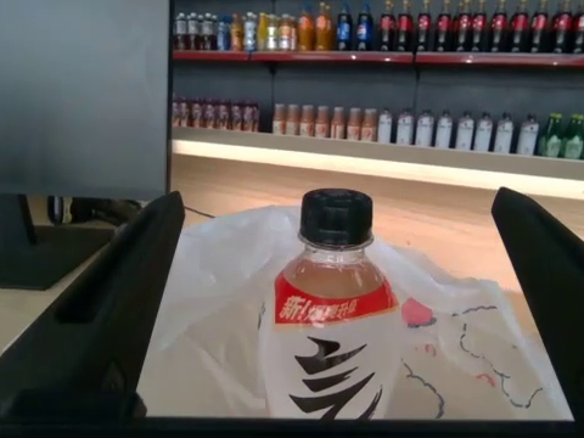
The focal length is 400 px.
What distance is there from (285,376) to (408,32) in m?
1.749

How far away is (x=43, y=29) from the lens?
0.526 metres

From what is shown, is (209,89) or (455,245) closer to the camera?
(455,245)

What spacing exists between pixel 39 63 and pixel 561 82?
1820 millimetres

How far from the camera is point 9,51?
538mm

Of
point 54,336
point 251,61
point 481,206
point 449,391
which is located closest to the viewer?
point 54,336

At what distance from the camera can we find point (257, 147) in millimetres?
497

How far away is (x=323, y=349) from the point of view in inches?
5.29

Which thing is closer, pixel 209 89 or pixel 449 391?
pixel 449 391

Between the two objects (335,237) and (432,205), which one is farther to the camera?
(432,205)

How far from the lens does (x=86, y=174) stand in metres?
0.539

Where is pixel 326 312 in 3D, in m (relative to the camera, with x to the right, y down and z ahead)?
(0.012, 0.031, 0.135)

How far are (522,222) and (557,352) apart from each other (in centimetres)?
3.6

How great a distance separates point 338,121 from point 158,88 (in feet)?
4.505

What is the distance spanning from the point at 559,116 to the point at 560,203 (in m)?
1.381

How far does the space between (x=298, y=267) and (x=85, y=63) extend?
0.508 m

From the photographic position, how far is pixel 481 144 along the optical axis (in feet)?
5.486

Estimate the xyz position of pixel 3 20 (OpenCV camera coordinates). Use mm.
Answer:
(-370, -256, 531)

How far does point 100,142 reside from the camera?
1.740 ft

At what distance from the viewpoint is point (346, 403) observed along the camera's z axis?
0.451 ft

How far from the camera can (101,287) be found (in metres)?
0.085

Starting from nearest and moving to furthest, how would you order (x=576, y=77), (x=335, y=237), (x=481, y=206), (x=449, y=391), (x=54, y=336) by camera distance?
(x=54, y=336) → (x=335, y=237) → (x=449, y=391) → (x=481, y=206) → (x=576, y=77)

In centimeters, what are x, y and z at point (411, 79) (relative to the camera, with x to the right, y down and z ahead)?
(54.9, -63.5, 178.5)
